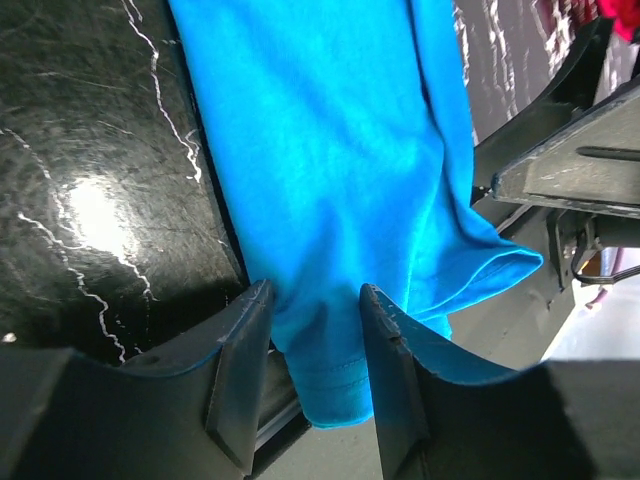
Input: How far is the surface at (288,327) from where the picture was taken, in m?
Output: Close to 0.148 meters.
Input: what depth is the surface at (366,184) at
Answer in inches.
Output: 6.7 inches from the camera.
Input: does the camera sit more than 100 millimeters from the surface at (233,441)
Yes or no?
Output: No.
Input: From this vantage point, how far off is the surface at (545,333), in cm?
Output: Close to 34.0 centimeters.
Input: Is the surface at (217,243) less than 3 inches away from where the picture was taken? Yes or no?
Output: No.
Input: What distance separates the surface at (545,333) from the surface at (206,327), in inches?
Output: Looks like 13.3 inches.
